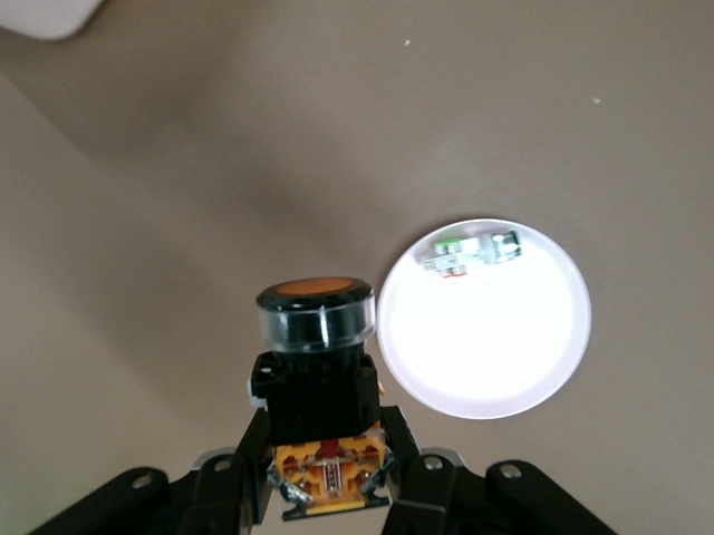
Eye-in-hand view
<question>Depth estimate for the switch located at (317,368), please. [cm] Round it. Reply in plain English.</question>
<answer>Depth: 12 centimetres.</answer>
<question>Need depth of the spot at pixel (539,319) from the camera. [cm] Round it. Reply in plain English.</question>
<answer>Close to 39 centimetres.</answer>
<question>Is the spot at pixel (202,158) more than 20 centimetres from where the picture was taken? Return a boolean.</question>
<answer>true</answer>
